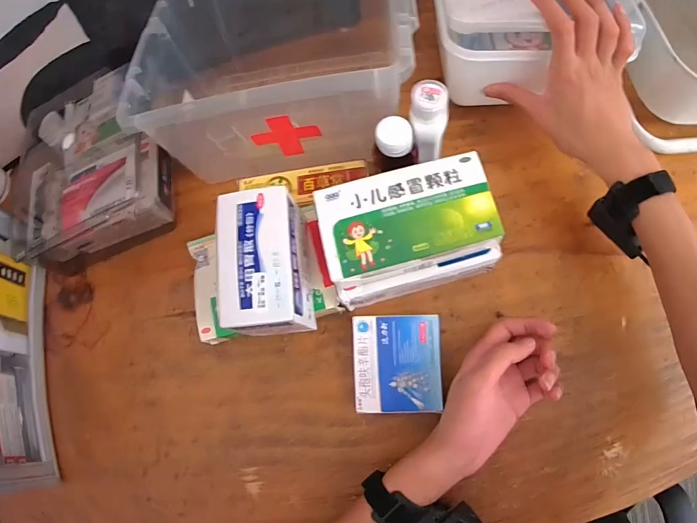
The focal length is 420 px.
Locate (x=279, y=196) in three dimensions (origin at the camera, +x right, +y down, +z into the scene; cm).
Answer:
(-5.5, -4.9, 32.2)

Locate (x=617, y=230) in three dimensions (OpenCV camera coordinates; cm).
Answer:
(24.2, -2.5, 32.1)

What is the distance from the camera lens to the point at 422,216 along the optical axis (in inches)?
12.51

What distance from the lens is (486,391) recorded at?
0.964ft

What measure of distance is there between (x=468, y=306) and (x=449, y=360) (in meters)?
0.055

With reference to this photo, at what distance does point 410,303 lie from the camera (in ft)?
1.297

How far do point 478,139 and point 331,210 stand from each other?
0.640 ft

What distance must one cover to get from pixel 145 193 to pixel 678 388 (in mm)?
592

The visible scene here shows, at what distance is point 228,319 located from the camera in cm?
30.5

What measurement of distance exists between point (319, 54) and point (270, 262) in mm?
316

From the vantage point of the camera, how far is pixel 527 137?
40.8 centimetres

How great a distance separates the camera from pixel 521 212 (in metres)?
0.389

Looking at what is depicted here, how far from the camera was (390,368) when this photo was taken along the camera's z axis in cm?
36.2

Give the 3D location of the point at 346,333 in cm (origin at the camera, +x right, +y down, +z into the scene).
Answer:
(-0.4, 6.8, 39.6)

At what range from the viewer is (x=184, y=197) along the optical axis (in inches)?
18.19

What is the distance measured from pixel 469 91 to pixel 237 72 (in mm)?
296

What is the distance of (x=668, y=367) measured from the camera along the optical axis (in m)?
0.330

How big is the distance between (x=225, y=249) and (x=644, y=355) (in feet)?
1.327
